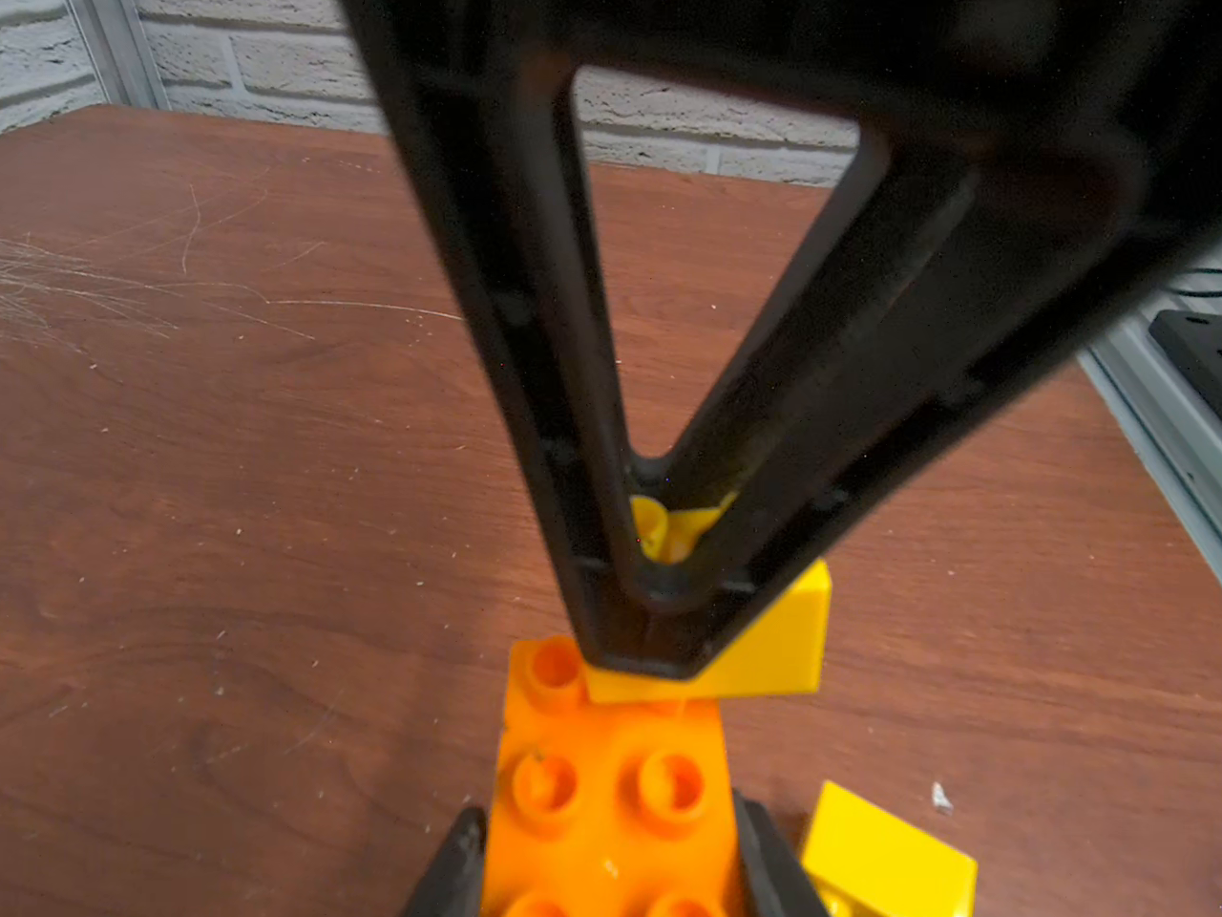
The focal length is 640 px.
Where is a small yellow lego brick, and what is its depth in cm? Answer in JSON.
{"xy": [893, 882], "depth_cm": 12.4}
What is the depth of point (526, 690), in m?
0.102
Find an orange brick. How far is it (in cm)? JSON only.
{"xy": [613, 889], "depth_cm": 8.2}
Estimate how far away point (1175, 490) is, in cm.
25.0
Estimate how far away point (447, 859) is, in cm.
8.1
